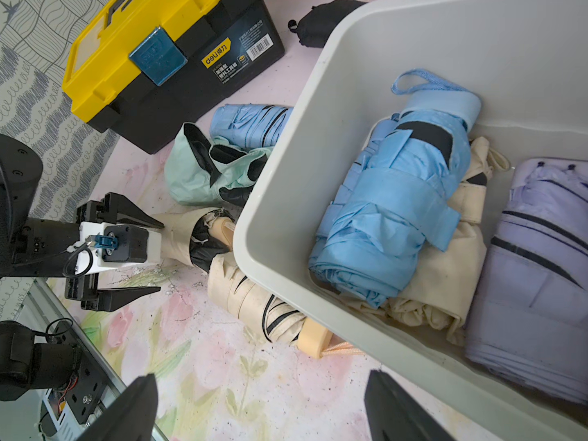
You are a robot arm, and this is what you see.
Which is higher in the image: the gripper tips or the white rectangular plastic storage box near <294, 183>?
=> The white rectangular plastic storage box near <294, 183> is higher in the image.
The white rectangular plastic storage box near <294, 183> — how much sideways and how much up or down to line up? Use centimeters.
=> Correction is 2.8 cm right and 2.2 cm up.
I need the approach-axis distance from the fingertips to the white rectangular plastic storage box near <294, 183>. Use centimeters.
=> Approximately 15.2 cm.
